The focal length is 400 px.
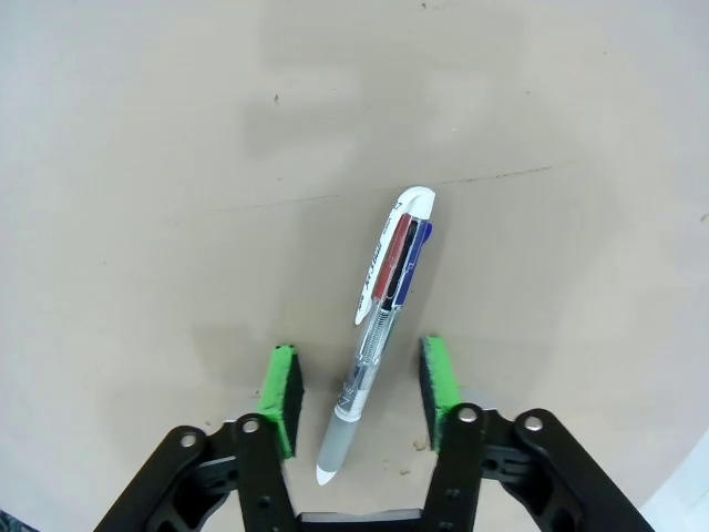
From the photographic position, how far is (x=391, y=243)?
12.8 cm

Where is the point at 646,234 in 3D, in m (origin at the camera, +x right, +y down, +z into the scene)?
(0.120, -0.016, 0.134)

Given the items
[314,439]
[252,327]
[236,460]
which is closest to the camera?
[236,460]

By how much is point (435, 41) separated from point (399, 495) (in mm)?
216

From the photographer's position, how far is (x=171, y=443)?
0.300ft

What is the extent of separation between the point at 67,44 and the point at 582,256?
20.6 centimetres

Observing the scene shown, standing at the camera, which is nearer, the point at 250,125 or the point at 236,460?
the point at 236,460

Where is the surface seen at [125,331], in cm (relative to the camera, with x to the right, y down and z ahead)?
(-9.6, 2.4, 14.8)

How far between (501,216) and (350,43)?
7.5cm

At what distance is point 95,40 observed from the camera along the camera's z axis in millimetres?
98

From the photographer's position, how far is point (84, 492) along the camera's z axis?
20.7 centimetres

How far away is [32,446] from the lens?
0.188 m

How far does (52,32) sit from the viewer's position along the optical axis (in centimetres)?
9.4

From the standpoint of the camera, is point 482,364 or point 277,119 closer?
point 277,119

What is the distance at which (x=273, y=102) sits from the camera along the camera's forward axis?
113mm

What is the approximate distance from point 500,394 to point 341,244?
10.0cm

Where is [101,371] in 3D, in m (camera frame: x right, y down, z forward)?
(-0.119, 0.046, 0.158)

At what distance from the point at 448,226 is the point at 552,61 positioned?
0.067 m

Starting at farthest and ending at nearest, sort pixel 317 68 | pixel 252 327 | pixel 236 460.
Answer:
pixel 252 327, pixel 317 68, pixel 236 460

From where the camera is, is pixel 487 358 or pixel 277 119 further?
pixel 487 358

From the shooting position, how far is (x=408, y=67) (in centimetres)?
10.9

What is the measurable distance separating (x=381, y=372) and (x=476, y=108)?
106mm

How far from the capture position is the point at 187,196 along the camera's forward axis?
4.91 inches
